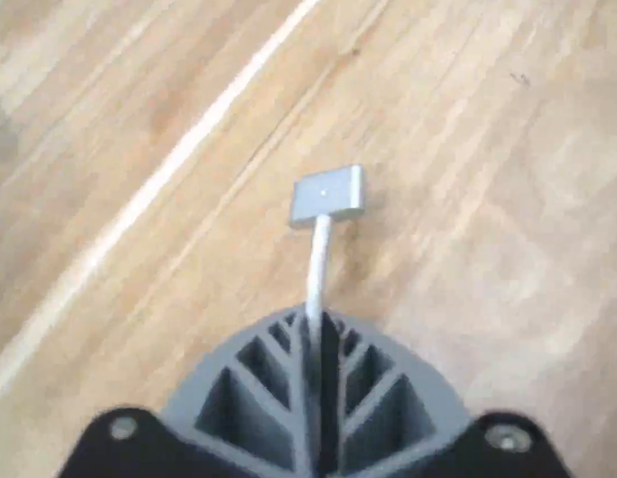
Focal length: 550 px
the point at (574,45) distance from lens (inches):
5.6
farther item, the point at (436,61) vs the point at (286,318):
point at (436,61)
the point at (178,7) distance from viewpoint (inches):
8.3
